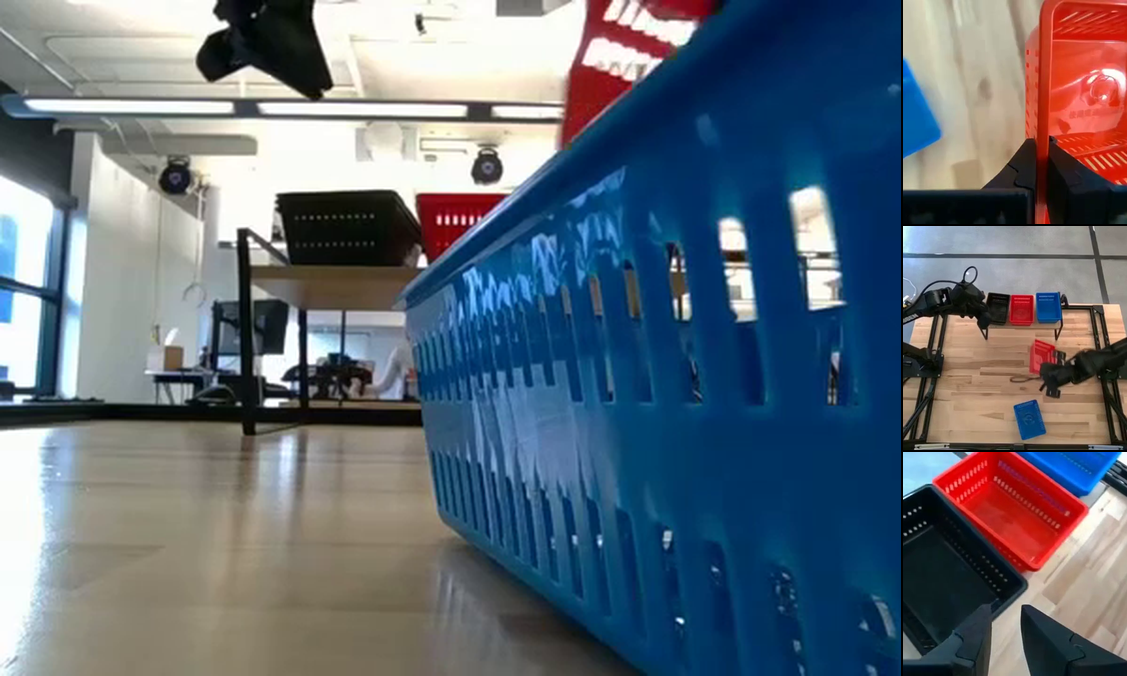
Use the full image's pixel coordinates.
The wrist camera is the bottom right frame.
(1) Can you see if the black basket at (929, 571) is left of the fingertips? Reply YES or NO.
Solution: YES
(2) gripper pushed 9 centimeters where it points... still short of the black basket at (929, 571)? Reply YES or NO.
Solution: YES
